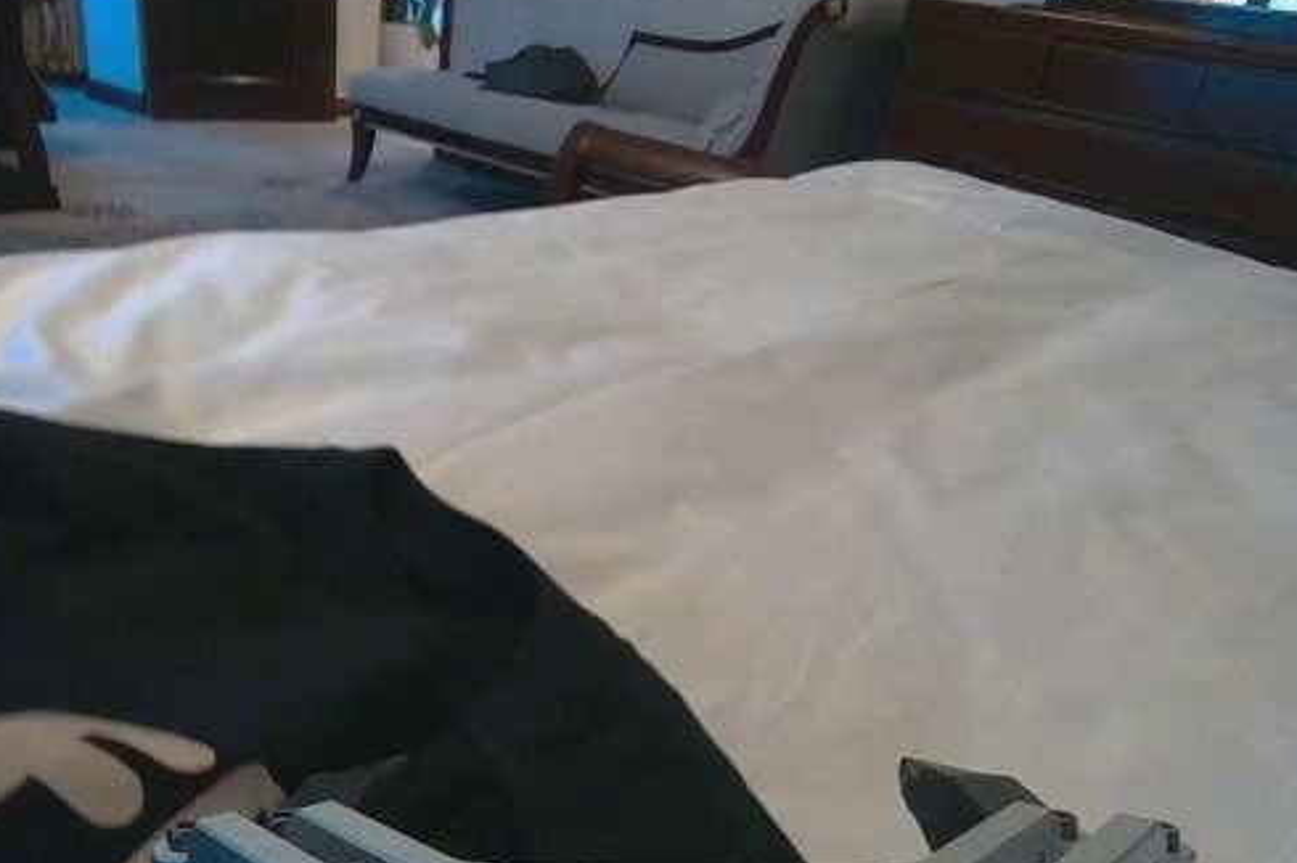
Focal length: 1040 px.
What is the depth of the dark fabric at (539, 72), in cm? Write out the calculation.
Actual span ≈ 39.2 cm
Opposite edges: (486, 66), (597, 79)
Span in the image = √((597 - 486)² + (79 - 66)²) = 112 px
Distance from the camera = focal length · actual span / span in the image = 1040 · 39.2 / 112 = 364.0 cm
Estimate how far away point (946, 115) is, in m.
2.720
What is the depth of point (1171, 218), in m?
2.478
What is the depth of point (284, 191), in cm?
346.4
